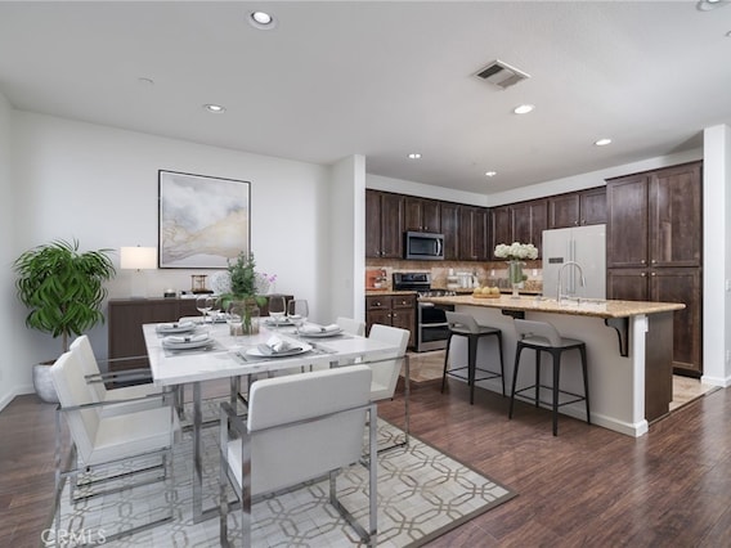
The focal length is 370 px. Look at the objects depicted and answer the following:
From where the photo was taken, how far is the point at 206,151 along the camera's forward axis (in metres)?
4.63

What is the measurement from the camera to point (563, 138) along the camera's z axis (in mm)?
4141

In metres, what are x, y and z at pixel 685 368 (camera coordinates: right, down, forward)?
(3.70, 1.09, 4.14)

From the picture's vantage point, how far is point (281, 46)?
2585 millimetres

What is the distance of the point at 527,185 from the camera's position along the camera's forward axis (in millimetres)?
6499

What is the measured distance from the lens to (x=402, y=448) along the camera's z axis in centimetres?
251

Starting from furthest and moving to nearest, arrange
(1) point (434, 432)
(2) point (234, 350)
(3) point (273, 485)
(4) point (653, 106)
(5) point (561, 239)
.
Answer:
1. (5) point (561, 239)
2. (4) point (653, 106)
3. (1) point (434, 432)
4. (2) point (234, 350)
5. (3) point (273, 485)

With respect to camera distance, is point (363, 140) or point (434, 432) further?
point (363, 140)

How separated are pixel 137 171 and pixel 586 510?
4.93 meters

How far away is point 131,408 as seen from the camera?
2.12 meters

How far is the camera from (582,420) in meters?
2.94

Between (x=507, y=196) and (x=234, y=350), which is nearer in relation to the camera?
(x=234, y=350)

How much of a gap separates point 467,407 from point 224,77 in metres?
3.42

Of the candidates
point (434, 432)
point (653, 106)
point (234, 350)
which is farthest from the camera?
point (653, 106)

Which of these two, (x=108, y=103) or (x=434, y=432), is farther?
(x=108, y=103)

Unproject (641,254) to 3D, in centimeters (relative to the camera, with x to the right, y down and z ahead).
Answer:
(348, -25, 453)

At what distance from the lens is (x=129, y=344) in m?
3.86

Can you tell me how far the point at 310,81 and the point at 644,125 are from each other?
3.42 meters

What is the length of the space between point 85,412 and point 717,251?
5463mm

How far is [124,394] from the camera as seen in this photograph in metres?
2.34

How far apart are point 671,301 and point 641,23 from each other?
3.36 m

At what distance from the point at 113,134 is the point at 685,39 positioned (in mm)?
5095

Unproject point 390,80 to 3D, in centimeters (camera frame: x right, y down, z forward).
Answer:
(21, -155, 297)
